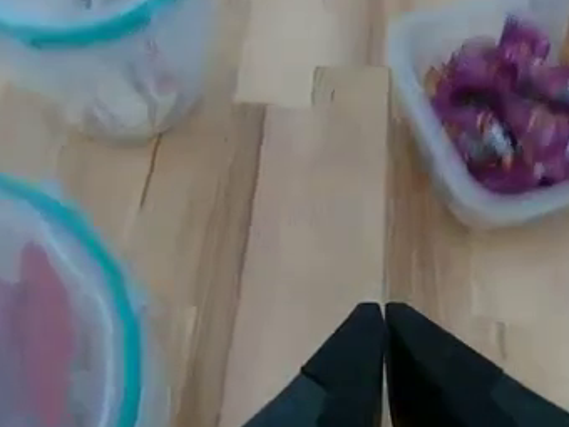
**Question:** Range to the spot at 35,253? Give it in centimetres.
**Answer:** Somewhere near 20.3 centimetres.

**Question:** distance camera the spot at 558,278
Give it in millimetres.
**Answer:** Estimated at 263 millimetres.

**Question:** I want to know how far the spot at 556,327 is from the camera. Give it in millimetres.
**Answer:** It's 251 millimetres away.

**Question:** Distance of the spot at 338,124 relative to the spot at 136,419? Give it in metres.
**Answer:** It's about 0.203 metres.

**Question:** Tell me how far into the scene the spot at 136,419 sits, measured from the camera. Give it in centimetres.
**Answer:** Roughly 17.3 centimetres from the viewpoint.

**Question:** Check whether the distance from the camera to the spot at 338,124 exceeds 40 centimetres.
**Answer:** Nope.

